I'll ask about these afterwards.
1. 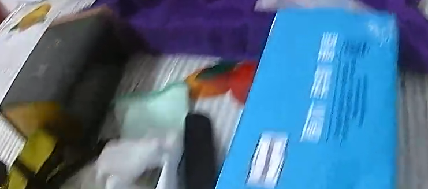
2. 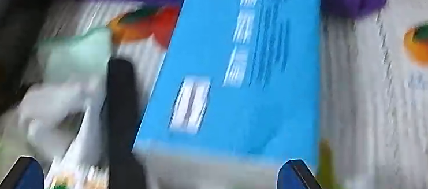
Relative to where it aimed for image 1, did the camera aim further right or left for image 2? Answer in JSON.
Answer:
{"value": "right"}
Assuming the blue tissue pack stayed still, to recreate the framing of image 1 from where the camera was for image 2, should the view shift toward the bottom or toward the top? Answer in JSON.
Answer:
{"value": "toward the top"}
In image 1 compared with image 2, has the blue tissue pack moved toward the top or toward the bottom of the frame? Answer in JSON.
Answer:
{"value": "toward the bottom"}
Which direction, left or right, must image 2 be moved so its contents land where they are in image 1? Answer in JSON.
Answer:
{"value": "right"}
